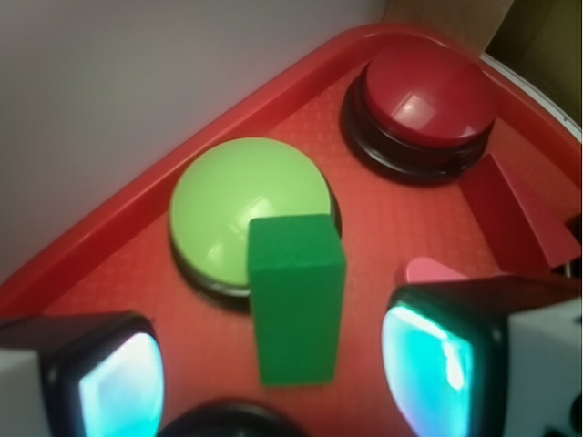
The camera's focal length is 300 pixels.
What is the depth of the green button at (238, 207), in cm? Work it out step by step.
Actual size ≈ 7.1 cm
Endpoints: (181, 257), (301, 154)
Size in the image = √((301 - 181)² + (257 - 154)²) = 158 px
Distance = focal length · actual size / size in the image = 300 · 7.1 / 158 = 13.5 cm
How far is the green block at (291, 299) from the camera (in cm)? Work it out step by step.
Actual size ≈ 2.9 cm
Endpoints: (250, 299), (342, 299)
Size in the image = 342 - 250 = 92 px
Distance = focal length · actual size / size in the image = 300 · 2.9 / 92 = 9.5 cm
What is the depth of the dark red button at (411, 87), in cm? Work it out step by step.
Actual size ≈ 7.1 cm
Endpoints: (368, 67), (490, 125)
Size in the image = √((490 - 368)² + (125 - 67)²) = 135 px
Distance = focal length · actual size / size in the image = 300 · 7.1 / 135 = 15.8 cm
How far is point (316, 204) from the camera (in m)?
0.13
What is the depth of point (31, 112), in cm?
10.7
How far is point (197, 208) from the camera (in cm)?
13.2
